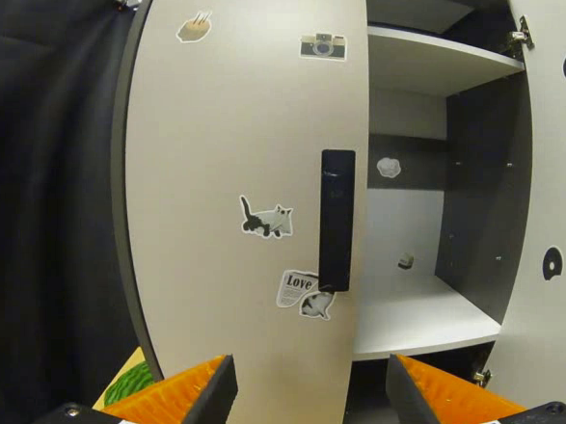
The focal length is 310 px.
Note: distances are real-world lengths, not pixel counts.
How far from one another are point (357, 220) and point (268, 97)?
15.9 centimetres

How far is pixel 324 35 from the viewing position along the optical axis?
0.269 metres

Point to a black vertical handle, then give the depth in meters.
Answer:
[336,221], 0.265 meters

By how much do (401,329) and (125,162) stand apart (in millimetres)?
458

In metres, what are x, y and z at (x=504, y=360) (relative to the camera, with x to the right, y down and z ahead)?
(0.349, 0.268, 0.341)

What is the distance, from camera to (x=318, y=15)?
26.4 centimetres

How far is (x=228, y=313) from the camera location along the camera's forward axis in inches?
13.06

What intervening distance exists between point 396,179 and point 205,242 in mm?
431

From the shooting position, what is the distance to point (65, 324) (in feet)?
2.283

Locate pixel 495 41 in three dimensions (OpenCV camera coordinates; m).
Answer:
(0.337, -0.330, 0.344)

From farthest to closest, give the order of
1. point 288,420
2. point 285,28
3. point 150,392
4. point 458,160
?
point 458,160
point 288,420
point 285,28
point 150,392

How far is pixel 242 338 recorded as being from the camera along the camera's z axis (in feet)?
1.110

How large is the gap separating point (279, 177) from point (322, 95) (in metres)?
0.102

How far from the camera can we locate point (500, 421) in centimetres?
5.6

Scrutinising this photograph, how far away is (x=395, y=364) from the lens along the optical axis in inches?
5.10

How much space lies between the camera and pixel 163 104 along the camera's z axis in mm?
288

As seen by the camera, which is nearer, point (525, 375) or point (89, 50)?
point (525, 375)

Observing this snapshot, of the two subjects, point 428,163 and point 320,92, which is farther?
point 428,163
